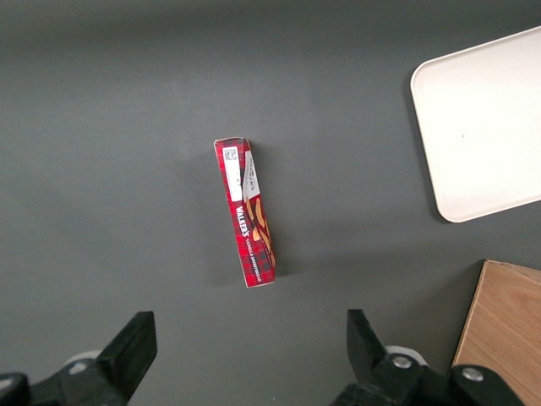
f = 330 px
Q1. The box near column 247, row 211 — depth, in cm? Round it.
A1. 46 cm from the camera.

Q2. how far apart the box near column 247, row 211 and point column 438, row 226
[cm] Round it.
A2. They're about 33 cm apart.

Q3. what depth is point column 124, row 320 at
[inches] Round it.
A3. Approximately 23 in.

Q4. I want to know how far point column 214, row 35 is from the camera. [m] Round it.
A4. I'd say 0.52 m.

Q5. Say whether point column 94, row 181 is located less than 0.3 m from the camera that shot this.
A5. no

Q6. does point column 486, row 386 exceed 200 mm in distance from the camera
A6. no

